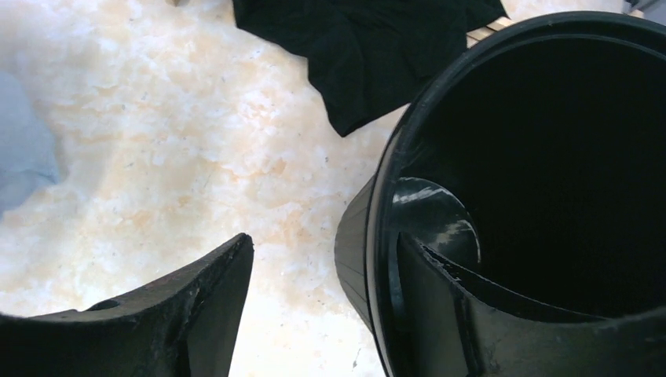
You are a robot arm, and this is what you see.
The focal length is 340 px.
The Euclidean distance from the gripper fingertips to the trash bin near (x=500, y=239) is 0.23 metres.
